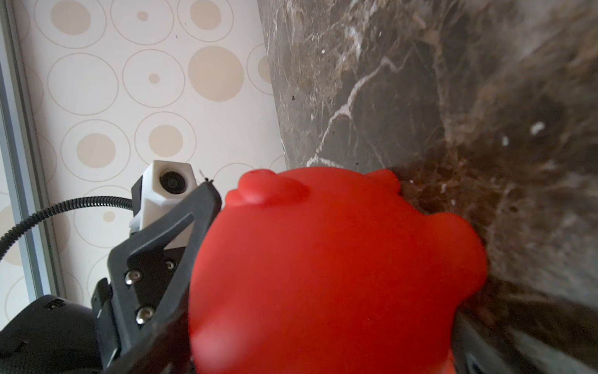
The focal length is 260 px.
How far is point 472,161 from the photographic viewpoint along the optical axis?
0.083 meters

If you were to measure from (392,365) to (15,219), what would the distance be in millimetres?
602

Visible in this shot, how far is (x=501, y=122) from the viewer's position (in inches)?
2.78

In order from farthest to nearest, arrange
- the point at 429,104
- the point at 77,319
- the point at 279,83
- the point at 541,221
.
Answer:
the point at 279,83
the point at 77,319
the point at 429,104
the point at 541,221

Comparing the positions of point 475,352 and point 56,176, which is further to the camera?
point 56,176

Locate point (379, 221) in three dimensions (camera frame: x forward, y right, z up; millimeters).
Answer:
(88, 28, -11)

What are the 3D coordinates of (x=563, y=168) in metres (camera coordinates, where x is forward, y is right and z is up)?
(0.058, 0.065, 0.004)

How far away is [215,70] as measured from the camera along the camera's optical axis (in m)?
0.529

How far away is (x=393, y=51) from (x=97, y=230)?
1.872ft

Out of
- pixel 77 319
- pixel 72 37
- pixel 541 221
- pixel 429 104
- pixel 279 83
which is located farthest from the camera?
pixel 72 37

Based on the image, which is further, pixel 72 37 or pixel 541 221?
pixel 72 37

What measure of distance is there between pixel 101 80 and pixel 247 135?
0.269m

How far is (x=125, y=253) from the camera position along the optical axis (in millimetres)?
148

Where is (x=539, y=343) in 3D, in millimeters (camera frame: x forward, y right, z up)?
(73, 72, -43)

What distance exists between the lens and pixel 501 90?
0.069 meters

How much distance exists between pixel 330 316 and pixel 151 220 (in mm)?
174

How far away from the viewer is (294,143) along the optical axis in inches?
14.48

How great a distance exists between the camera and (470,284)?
85mm

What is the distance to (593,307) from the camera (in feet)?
0.189

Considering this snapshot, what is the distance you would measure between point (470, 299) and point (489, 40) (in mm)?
85

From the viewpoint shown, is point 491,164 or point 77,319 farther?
point 77,319

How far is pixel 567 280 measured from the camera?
0.062m
